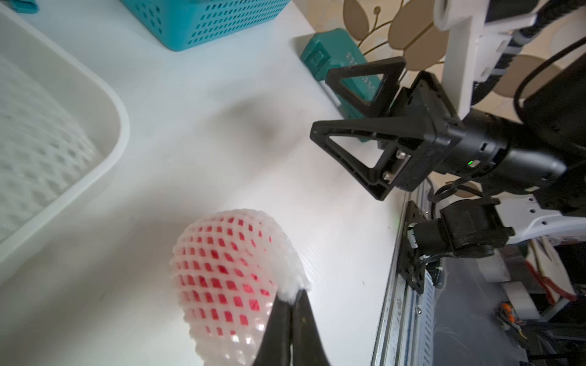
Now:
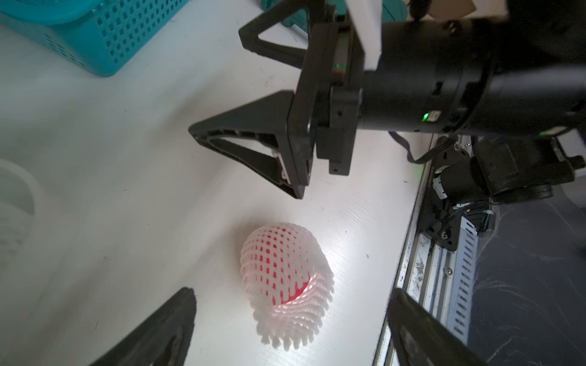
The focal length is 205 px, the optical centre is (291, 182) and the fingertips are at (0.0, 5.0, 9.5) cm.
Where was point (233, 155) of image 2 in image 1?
[338, 153]
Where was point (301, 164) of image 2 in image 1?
[420, 167]
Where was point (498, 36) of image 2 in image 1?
[514, 129]
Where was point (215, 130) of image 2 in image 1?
[344, 129]
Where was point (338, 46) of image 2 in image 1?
[441, 104]
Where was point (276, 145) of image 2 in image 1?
[414, 148]
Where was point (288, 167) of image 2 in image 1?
[405, 168]
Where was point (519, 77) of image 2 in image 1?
[523, 152]
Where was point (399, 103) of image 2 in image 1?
[460, 150]
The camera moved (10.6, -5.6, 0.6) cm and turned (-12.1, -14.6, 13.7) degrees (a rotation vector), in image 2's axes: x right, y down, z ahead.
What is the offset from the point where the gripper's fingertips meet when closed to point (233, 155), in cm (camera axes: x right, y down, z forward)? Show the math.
Match in image 1: (338, 153)
Lens distortion: small
Corrected for the turn = (338, 153) rotated by (12.1, 14.6, -13.7) degrees = (387, 82)
Parallax in x = 387 - 233 = 154 px
Pixels from centre = 387 - 291 = 96 px
Depth = (focal length * move right - pixels from centre * move ahead) / parallax = (205 * 10.6 - 96 * 0.6) / 154 = (2173 - 57.6) / 154 = 2115.4 / 154 = 13.7 cm
Right of the camera = (x - centre x) * depth / focal length = (233 - 291) * 13.7 / 205 = -3.9 cm
Down from the camera = (y - centre y) * depth / focal length = (155 - 182) * 13.7 / 205 = -1.8 cm
Offset = (right, down, depth) - fingertips = (-3.9, -1.8, 13.7) - (0.0, 5.0, 9.5) = (-3.9, -6.8, 4.2) cm
Between the fingers? no
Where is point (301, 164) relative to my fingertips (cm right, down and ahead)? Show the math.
Match in image 1: (420, 167)
Lens distortion: small
Corrected for the turn = (420, 167) rotated by (12.1, 14.6, -13.7) degrees = (505, 65)
Parallax in x = 505 - 301 = 204 px
Pixels from centre = 505 - 291 = 214 px
Depth = (focal length * move right - pixels from centre * move ahead) / parallax = (205 * 10.6 - 214 * 0.6) / 204 = (2173 - 128.4) / 204 = 2044.6 / 204 = 10.0 cm
Right of the camera = (x - centre x) * depth / focal length = (301 - 291) * 10.0 / 205 = 0.5 cm
Down from the camera = (y - centre y) * depth / focal length = (164 - 182) * 10.0 / 205 = -0.9 cm
Offset = (right, down, depth) - fingertips = (0.5, -0.9, 10.0) - (0.0, 5.0, 9.5) = (0.5, -5.9, 0.5) cm
Between the fingers? no
